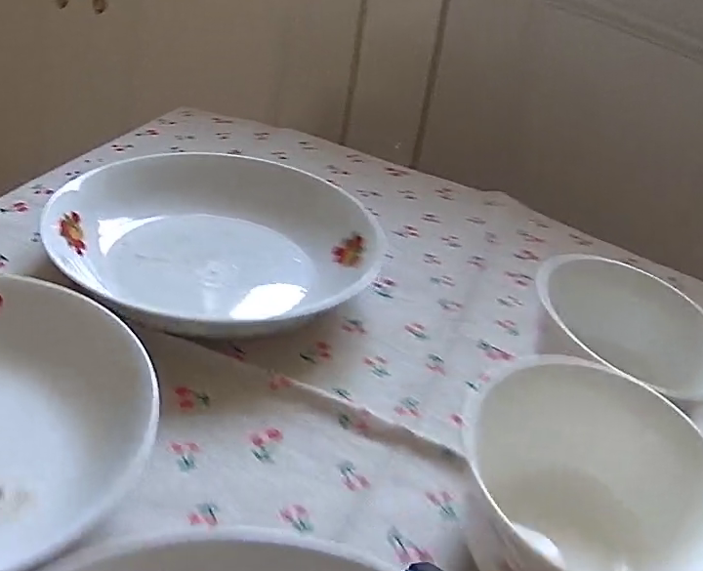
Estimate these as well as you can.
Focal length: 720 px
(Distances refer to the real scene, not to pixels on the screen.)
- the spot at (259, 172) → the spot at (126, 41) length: 53 centimetres
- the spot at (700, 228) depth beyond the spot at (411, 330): 35 centimetres
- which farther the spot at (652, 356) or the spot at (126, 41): the spot at (126, 41)
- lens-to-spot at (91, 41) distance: 88 centimetres
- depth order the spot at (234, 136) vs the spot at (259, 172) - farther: the spot at (234, 136)
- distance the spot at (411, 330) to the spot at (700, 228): 51 centimetres
